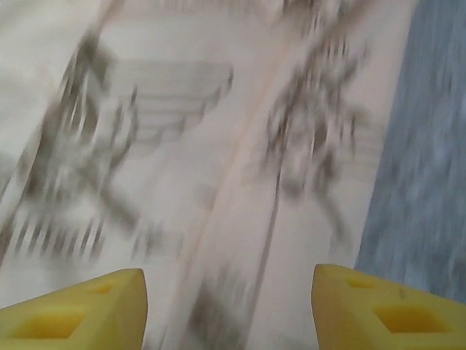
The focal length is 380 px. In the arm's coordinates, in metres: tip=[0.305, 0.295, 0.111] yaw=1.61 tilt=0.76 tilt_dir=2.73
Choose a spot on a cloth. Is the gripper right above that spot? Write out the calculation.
Cloth: pixel (158, 152)
Spot straight below the gripper: (155, 262)
Offset right in the image ≈ 0.000 m
Offset up in the image ≈ 0.050 m
Image right, in the arm's axes = (cos(yaw), sin(yaw)) = (cos(1.61), sin(1.61)) = (-0.039, 0.999)
Image up, in the arm's axes = (-sin(yaw), cos(yaw)) = (-0.999, -0.039)
Move = offset right × image right + offset up × image up = 0.000 × (-0.039, 0.999) + 0.050 × (-0.999, -0.039) = (-0.050, -0.002) m
Goal = tip + move = (0.305, 0.295) + (-0.050, -0.002) = (0.255, 0.293) m
Distance to move = √((-0.050)² + (-0.002)²) = 0.050 m
Lined up (within 0.02 m)? 0.050 ≥ 0.02, so no
